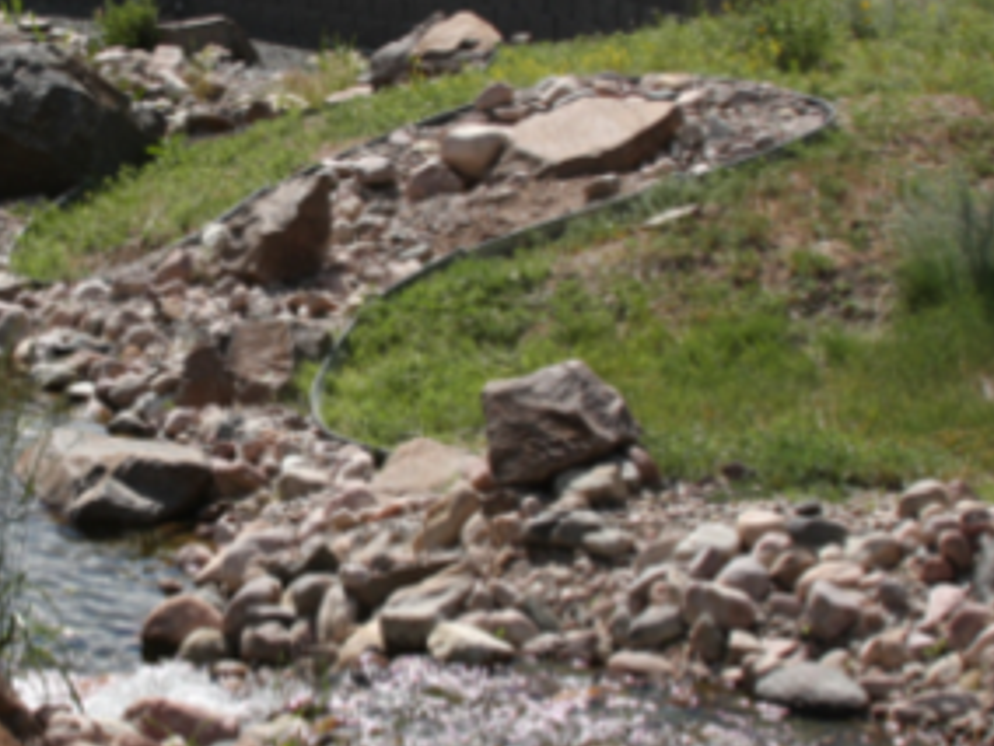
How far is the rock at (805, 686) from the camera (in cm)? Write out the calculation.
Edge pixels: (754, 686), (869, 696)
Actual span ≈ 33.3 cm
Span in pixels = √((869 - 754)² + (696 - 686)²) = 115 px
Focal length ≈ 2140 px
Distance = focal length · actual span / span in pixels = 2140 · 33.3 / 115 = 619.7 cm
